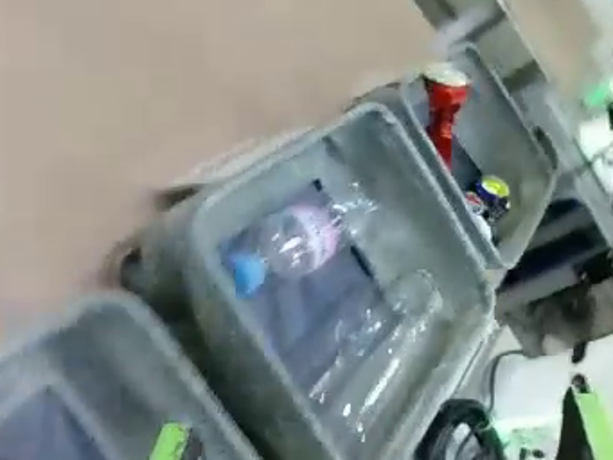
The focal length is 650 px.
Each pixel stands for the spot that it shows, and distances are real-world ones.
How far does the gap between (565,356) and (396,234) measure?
0.418 metres

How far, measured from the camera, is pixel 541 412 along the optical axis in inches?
33.30

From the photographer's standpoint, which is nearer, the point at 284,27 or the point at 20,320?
the point at 20,320

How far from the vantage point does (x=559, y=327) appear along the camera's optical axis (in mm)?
2777

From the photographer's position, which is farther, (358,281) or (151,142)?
(358,281)

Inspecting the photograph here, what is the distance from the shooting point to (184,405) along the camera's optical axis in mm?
344

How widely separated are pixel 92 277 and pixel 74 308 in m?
0.111

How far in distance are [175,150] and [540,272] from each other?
5.865 feet

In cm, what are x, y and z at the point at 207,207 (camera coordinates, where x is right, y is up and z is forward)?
(-5.8, 1.3, 38.3)

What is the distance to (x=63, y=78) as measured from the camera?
1.521ft

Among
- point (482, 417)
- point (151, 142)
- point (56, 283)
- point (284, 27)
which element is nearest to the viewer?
point (56, 283)

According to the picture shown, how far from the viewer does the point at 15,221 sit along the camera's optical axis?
394mm

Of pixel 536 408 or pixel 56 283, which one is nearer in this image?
pixel 56 283

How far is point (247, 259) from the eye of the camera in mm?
505

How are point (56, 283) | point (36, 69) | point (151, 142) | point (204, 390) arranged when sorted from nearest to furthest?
point (204, 390)
point (56, 283)
point (36, 69)
point (151, 142)

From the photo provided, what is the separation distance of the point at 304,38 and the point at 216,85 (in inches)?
6.90

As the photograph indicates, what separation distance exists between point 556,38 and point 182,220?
5.960ft

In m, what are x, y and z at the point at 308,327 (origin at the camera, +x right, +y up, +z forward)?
(0.002, -0.081, 0.534)

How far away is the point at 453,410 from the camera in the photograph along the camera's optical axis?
0.829 meters

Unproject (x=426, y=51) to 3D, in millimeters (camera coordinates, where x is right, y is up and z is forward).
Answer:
(178, 261, 920)

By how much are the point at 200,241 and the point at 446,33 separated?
163.8 cm

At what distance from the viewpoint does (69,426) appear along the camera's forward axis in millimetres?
360

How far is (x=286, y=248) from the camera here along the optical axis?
1.817ft
